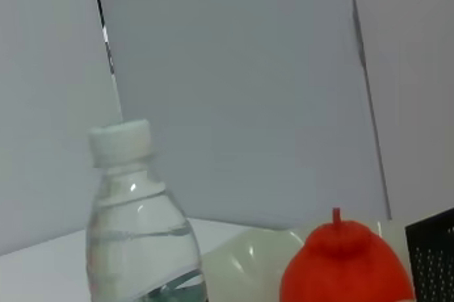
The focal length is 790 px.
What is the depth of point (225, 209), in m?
0.892
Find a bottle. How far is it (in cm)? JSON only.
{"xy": [147, 289], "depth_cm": 38.6}
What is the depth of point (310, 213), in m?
0.784
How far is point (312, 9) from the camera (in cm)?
72.8
